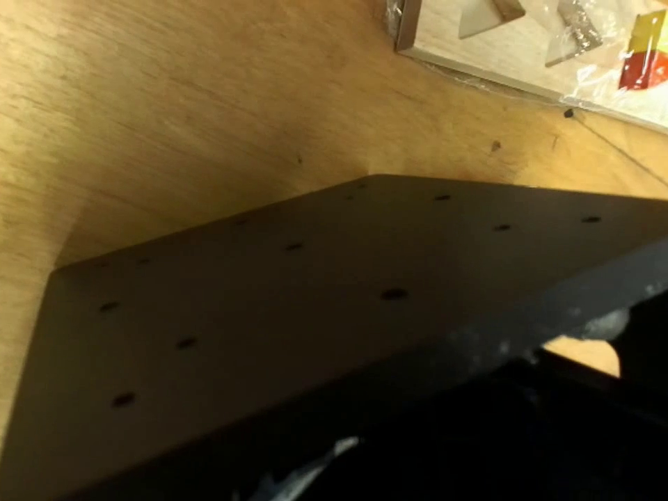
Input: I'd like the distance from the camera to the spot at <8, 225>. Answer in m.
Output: 0.162 meters
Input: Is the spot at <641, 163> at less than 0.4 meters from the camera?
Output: yes
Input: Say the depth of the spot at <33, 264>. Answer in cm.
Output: 16.8 centimeters
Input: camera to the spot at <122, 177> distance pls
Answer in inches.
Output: 6.9 inches
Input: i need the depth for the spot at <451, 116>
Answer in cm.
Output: 23.3 centimeters
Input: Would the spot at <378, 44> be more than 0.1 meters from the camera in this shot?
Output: yes
